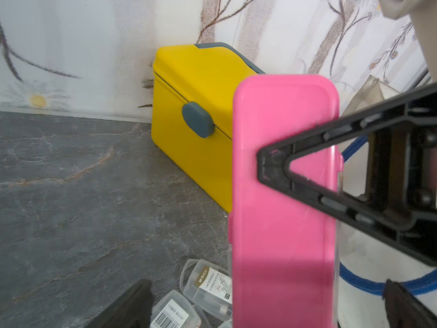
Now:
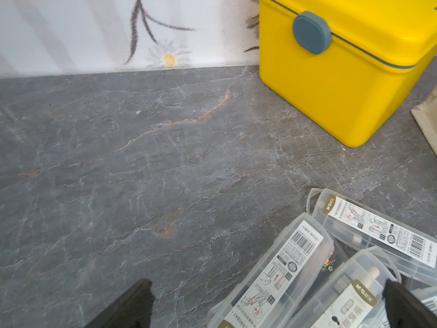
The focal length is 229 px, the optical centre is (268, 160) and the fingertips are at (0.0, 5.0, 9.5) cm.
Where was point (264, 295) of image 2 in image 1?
out of view
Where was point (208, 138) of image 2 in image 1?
[75, 203]
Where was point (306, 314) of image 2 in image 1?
out of view
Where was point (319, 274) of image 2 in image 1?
out of view
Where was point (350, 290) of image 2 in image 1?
out of view
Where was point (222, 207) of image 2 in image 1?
[79, 289]
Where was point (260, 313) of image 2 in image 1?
out of view
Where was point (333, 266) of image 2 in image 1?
out of view
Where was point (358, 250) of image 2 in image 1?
[222, 321]
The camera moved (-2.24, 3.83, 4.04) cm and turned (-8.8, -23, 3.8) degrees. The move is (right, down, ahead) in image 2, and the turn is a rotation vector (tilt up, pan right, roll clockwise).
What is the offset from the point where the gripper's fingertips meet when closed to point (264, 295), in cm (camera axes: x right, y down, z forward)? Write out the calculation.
Same point in image 1: out of view, so can't triangulate
Estimated depth ≈ 17.7 cm
Right of the camera ≈ -0.3 cm
Down from the camera ≈ 9.8 cm
From the fingertips = (right, down, depth) - fingertips = (-0.3, 9.8, 17.7) - (0.0, 5.0, 9.5) = (-0.3, 4.8, 8.2) cm
Would closing now pinch that exact spot? no
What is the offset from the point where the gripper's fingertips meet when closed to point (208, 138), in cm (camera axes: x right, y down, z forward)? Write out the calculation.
Same point in image 1: (75, 203)
Lens distortion: small, but non-square pixels can throw off triangulation
Estimated depth ≈ 30.7 cm
Right of the camera ≈ -8.0 cm
Down from the camera ≈ -2.8 cm
From the fingertips = (right, down, depth) - fingertips = (-8.0, -2.8, 30.7) - (0.0, 5.0, 9.5) = (-8.0, -7.8, 21.2) cm
Would closing now pinch that exact spot? no
